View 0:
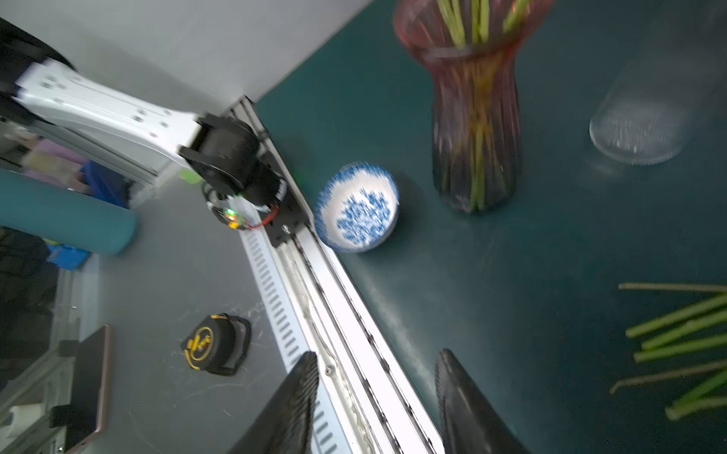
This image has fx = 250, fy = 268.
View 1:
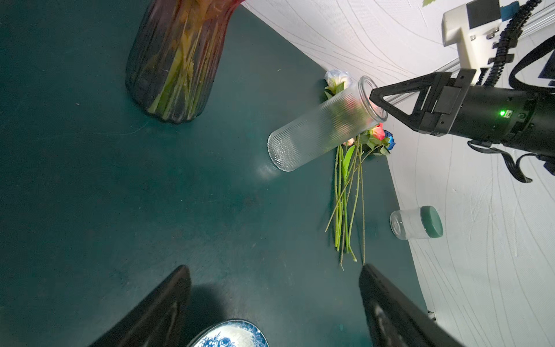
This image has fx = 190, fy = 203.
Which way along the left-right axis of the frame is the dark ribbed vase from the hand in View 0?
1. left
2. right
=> 2. right
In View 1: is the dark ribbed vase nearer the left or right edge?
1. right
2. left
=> 2. left
